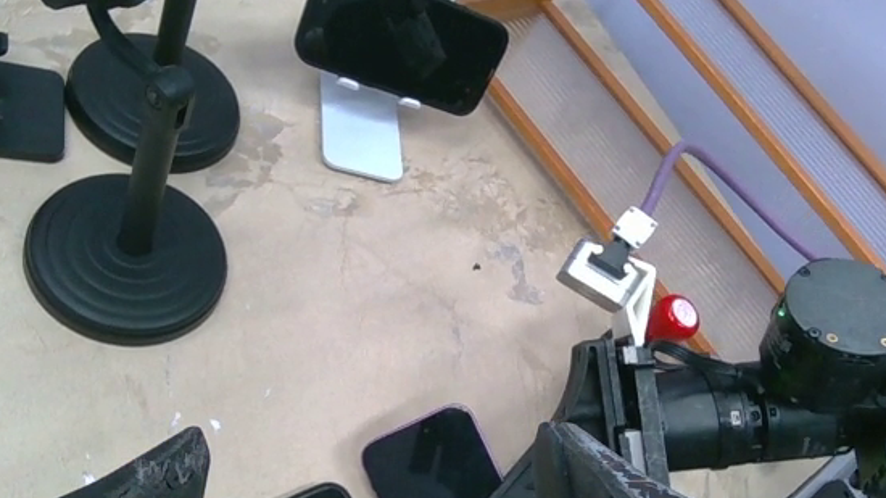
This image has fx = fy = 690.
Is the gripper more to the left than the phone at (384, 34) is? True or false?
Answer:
False
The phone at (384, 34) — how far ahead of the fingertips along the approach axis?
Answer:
15.7 inches
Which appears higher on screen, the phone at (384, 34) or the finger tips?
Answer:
The phone at (384, 34)
